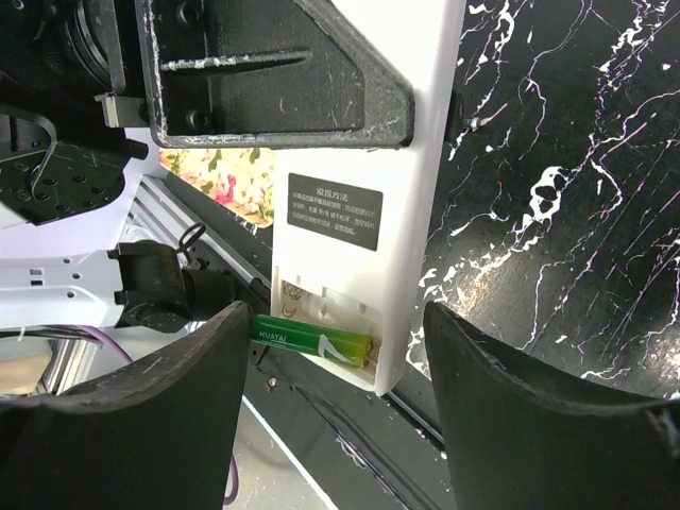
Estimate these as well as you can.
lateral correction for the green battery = left: 0.002 meters
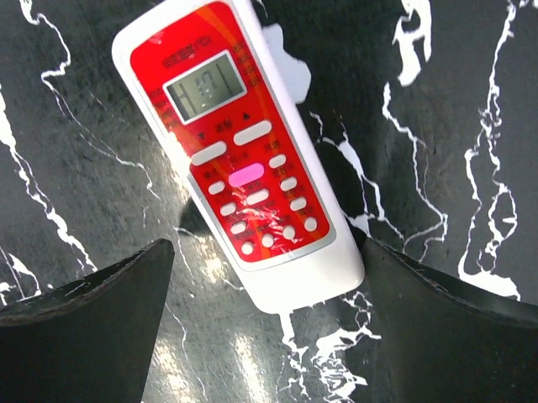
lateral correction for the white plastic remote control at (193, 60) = left: 0.025 meters
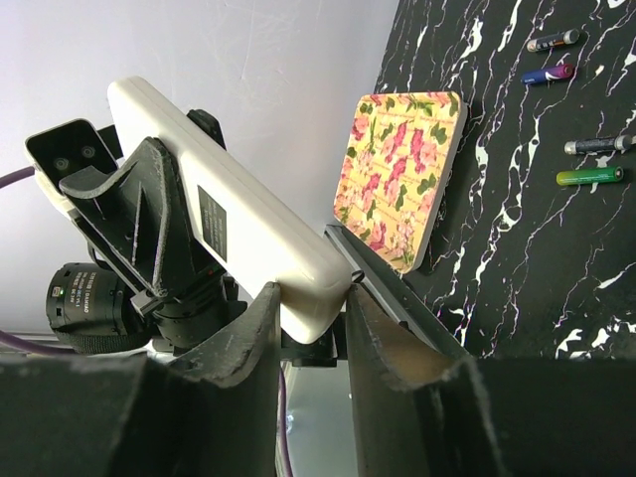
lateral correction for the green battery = right: 0.194 meters
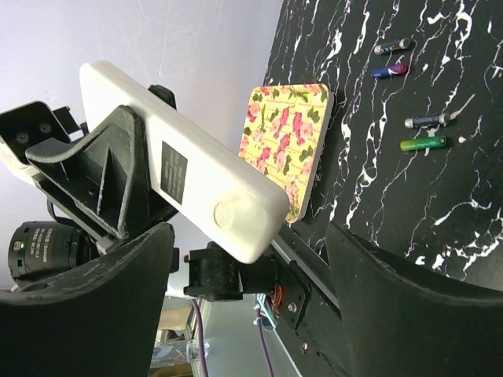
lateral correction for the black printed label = left: 0.039 meters
